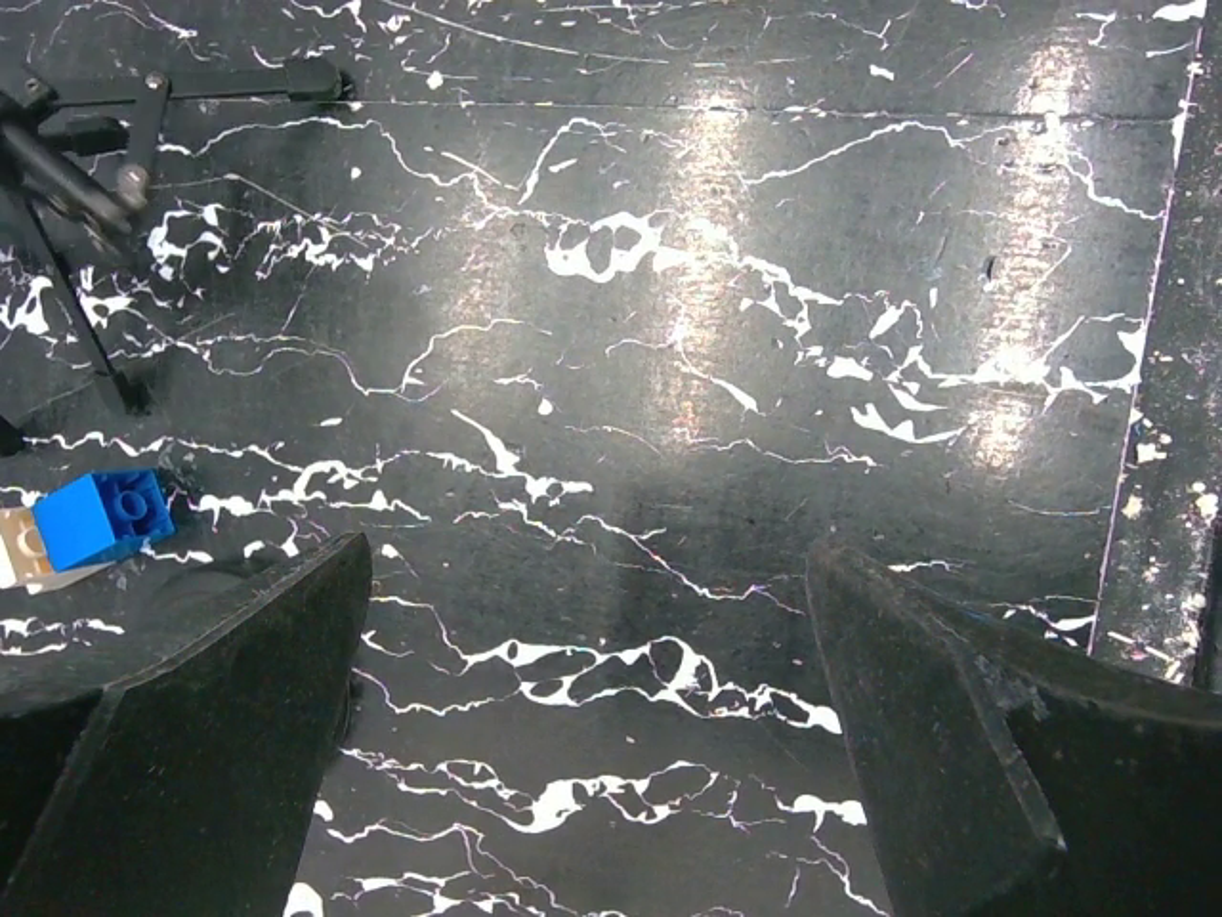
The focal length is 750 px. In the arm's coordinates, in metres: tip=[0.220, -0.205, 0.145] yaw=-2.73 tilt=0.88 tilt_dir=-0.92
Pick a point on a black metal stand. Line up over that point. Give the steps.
Black metal stand: pixel (41, 176)
Going straight down, the gripper lands at: (687, 503)
Gap right in the image ≈ -0.232 m
Gap up in the image ≈ 0.120 m
Image right, in the arm's axes = (cos(yaw), sin(yaw)) = (cos(-2.73), sin(-2.73)) = (-0.916, -0.400)
Image up, in the arm's axes = (-sin(yaw), cos(yaw)) = (0.400, -0.916)
Move = gap right × image right + gap up × image up = -0.232 × (-0.916, -0.400) + 0.120 × (0.400, -0.916) = (0.261, -0.017) m
Target = tip + move = (0.220, -0.205) + (0.261, -0.017) = (0.481, -0.222) m
Length of the move = √(0.261² + (-0.017)²) = 0.262 m
Lined up before the move (within 0.02 m)? 0.262 ≥ 0.02, so no
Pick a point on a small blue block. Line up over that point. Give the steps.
Small blue block: pixel (107, 514)
Going straight down, the gripper lands at: (687, 503)
Gap right in the image ≈ -0.240 m
Gap up in the image ≈ -0.008 m
Image right, in the arm's axes = (cos(yaw), sin(yaw)) = (cos(-2.73), sin(-2.73)) = (-0.916, -0.400)
Image up, in the arm's axes = (-sin(yaw), cos(yaw)) = (0.400, -0.916)
Move = gap right × image right + gap up × image up = -0.240 × (-0.916, -0.400) + (-0.008) × (0.400, -0.916) = (0.217, 0.103) m
Target = tip + move = (0.220, -0.205) + (0.217, 0.103) = (0.437, -0.102) m
Length of the move = √(0.217² + 0.103²) = 0.240 m
Lined up before the move (within 0.02 m)? 0.240 ≥ 0.02, so no
